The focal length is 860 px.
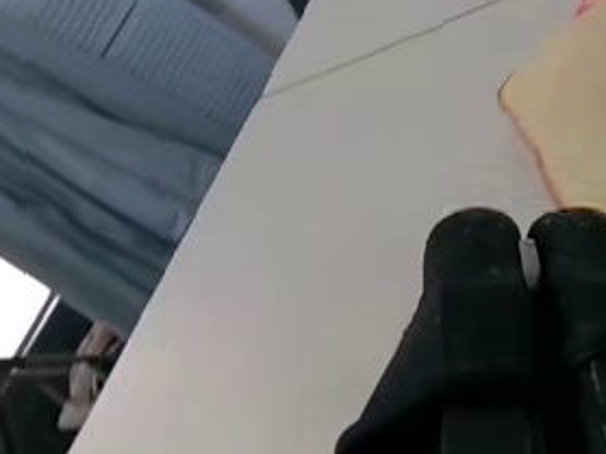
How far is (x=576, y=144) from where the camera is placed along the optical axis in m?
0.26

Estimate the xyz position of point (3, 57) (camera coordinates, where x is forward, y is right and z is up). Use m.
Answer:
(1.433, -0.473, 0.273)

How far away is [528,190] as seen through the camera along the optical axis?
0.943 feet

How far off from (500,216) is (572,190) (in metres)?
0.17

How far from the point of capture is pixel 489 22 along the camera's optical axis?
0.39 m

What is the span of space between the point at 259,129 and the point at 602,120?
1.324 ft

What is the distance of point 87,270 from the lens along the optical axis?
1455 millimetres

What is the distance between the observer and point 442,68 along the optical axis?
0.41 metres

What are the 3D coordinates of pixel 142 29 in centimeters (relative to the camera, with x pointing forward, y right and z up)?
(154.1, -27.8, 34.9)

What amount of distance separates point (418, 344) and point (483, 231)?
21 millimetres

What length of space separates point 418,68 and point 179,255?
0.904 feet

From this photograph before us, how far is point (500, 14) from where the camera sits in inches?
14.84

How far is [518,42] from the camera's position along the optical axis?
0.35 m

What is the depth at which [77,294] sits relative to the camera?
4.811 feet

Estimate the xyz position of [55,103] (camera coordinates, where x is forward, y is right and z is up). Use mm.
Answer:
(1438, -393, 202)

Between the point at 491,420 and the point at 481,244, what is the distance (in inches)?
1.06

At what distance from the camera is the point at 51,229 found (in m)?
1.44
